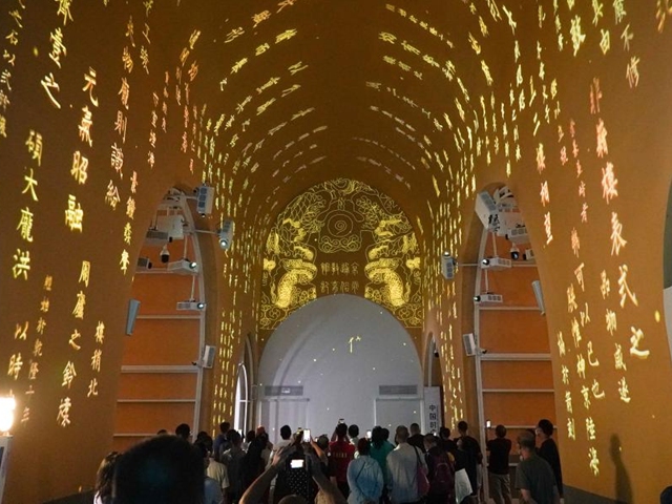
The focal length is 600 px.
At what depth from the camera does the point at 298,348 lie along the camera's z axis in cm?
1589

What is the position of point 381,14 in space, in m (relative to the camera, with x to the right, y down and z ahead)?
(0.69, -3.58, 9.04)

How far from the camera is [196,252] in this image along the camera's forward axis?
31.9 feet

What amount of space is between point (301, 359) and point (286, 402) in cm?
117

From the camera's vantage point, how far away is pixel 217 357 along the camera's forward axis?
10630 mm

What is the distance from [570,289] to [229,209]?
7308 mm

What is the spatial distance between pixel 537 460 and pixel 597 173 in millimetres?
2131

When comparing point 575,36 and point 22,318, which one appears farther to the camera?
point 575,36

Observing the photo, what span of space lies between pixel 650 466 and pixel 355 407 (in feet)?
40.4

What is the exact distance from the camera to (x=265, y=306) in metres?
15.7

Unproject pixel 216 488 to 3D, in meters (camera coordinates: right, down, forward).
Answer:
(-0.72, 1.43, 3.66)

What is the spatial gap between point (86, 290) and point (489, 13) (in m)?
5.35

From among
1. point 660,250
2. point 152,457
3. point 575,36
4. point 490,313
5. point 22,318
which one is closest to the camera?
point 152,457

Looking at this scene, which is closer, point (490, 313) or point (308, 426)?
point (490, 313)

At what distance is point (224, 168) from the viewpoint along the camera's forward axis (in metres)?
10.7

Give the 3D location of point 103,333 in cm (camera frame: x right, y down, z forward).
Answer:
(-212, 74, 556)

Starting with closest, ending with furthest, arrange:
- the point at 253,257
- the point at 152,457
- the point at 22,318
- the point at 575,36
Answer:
1. the point at 152,457
2. the point at 22,318
3. the point at 575,36
4. the point at 253,257

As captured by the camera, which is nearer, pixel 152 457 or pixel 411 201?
pixel 152 457

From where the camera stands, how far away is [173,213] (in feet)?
28.3

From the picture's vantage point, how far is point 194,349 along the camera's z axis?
32.9 ft

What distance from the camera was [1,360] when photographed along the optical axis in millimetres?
3734

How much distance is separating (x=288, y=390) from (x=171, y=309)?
6.33 m

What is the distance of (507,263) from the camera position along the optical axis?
8.52 m
